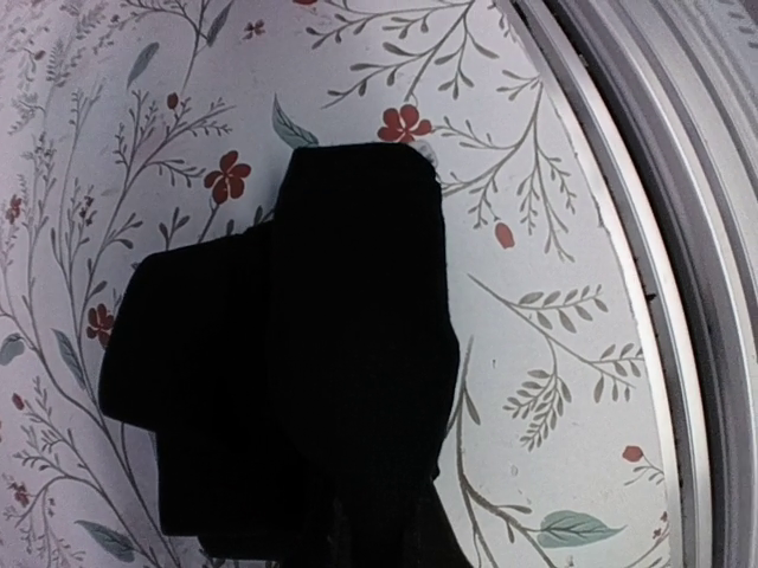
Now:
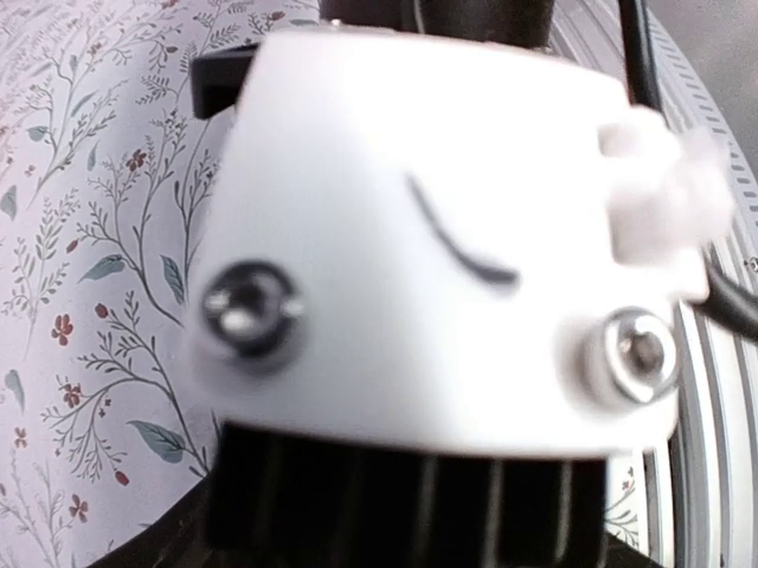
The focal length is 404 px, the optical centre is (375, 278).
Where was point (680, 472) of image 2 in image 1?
[720, 490]
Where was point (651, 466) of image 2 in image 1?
[687, 488]
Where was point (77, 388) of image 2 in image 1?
[22, 487]
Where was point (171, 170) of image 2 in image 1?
[45, 217]
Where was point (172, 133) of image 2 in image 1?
[42, 165]
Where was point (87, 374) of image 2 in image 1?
[26, 472]
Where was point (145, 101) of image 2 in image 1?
[15, 130]
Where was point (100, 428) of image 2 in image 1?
[54, 528]
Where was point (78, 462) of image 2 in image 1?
[48, 560]
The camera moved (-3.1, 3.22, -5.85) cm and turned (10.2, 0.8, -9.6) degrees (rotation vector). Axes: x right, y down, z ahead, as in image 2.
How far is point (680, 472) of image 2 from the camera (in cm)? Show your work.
In image 1: (720, 490)
Lens distortion: too large to triangulate
Depth by eye ≈ 15.4 cm
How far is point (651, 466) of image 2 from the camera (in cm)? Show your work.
In image 1: (687, 488)
Lens distortion: too large to triangulate
Depth by eye ≈ 16.1 cm
